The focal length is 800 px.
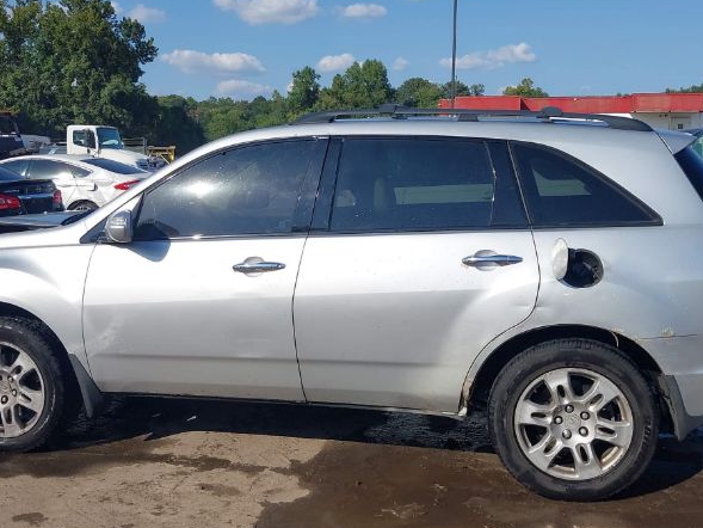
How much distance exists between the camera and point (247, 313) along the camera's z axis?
4054 mm

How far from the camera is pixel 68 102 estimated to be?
177ft

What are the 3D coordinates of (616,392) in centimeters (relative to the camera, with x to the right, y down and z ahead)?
(124, 60, 378)

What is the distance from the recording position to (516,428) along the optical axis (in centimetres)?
387

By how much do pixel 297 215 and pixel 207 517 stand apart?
5.05ft

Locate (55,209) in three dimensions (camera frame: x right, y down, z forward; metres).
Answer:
(-4.43, -0.81, 11.85)

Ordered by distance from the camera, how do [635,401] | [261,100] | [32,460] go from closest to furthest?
[635,401] → [32,460] → [261,100]

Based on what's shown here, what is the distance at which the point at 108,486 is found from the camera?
4.13 metres

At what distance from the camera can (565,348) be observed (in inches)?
149

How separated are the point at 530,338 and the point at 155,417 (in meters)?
2.59

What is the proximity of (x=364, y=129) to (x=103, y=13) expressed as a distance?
56821mm

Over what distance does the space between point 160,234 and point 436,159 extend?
1516 millimetres

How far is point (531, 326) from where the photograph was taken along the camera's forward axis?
3775mm

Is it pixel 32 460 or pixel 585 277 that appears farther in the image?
pixel 32 460

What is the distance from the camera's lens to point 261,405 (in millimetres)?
4805

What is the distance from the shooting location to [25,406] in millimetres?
4459

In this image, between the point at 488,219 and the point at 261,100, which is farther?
the point at 261,100

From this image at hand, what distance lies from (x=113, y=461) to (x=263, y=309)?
4.25 ft

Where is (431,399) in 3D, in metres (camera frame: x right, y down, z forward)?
(0.40, 0.67, 3.98)

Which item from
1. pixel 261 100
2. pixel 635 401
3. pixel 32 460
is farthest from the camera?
pixel 261 100

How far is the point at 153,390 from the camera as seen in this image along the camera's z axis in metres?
4.35

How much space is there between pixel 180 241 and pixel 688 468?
117 inches
